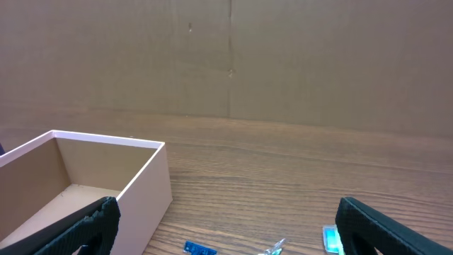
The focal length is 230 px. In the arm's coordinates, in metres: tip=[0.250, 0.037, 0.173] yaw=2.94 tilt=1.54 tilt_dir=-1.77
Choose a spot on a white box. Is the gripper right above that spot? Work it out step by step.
White box: pixel (71, 167)
Where the gripper would land: below the image
Error right in the image ≈ -0.251 m
Error up in the image ≈ 0.236 m
Image right, in the arm's axes = (cos(yaw), sin(yaw)) = (cos(2.94), sin(2.94)) = (-0.980, 0.200)
Image up, in the arm's axes = (-sin(yaw), cos(yaw)) = (-0.200, -0.980)
Move = error right * image right + error up * image up = -0.251 * (-0.980, 0.200) + 0.236 * (-0.200, -0.980) = (0.199, -0.281) m
Target = tip + move = (0.250, 0.037) + (0.199, -0.281) = (0.449, -0.244) m
Distance to move = sqrt(0.199^2 + (-0.281)^2) = 0.344 m
Lined up (within 0.02 m)? 0.344 >= 0.02, so no
